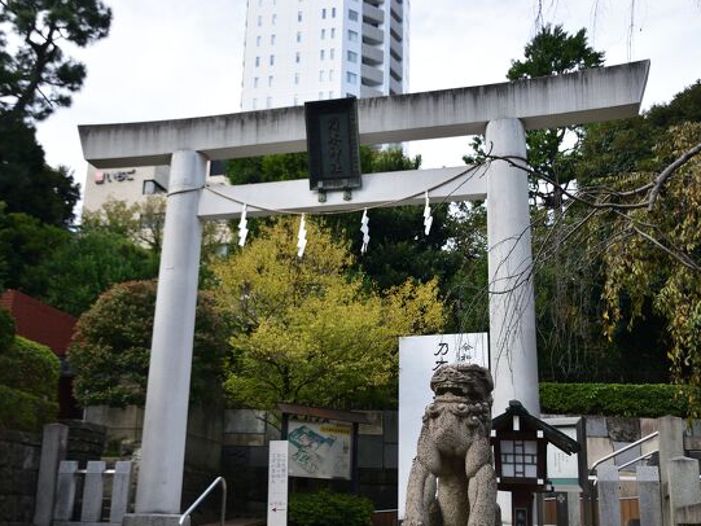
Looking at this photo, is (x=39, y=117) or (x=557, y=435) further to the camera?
(x=39, y=117)

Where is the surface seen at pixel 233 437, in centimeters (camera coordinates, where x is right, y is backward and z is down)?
(-279, -1723, 416)

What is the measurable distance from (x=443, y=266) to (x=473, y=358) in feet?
38.3

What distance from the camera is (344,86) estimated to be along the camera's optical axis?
59550 millimetres

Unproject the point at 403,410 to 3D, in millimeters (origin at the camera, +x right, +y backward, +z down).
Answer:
(847, -11528, 2346)

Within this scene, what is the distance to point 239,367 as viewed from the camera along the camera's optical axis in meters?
16.3

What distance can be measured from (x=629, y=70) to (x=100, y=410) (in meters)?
12.6

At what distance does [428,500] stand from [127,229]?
26.2 meters

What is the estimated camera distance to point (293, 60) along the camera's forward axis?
61439 mm

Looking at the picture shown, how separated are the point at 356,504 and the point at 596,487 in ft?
17.5

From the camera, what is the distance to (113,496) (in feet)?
35.1

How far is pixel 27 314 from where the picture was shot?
66.6 ft

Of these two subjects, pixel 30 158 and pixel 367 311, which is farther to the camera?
pixel 30 158

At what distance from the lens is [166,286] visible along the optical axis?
1122 centimetres

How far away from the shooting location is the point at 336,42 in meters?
60.4

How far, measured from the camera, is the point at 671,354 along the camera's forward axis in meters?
5.42

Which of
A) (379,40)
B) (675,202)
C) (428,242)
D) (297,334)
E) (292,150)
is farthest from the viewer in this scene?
(379,40)

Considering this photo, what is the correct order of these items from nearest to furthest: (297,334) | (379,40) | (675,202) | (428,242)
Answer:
(675,202) → (297,334) → (428,242) → (379,40)

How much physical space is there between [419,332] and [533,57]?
1142 centimetres

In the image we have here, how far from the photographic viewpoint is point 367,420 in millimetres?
13984

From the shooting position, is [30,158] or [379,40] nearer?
[30,158]

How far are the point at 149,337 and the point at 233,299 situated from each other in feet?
7.22

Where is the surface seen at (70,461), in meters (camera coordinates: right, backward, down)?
(-4.26, -10.98, 3.03)
